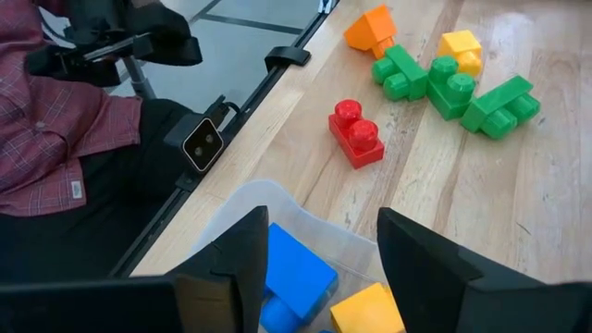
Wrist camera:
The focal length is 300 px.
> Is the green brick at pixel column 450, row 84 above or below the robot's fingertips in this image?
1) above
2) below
1) above
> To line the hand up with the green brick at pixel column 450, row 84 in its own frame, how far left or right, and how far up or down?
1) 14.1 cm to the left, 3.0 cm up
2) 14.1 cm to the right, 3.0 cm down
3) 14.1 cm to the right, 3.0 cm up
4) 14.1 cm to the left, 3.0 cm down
3) 14.1 cm to the right, 3.0 cm up
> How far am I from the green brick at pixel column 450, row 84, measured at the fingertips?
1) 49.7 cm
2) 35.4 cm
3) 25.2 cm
3) 25.2 cm
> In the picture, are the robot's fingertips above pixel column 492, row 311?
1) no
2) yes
2) yes
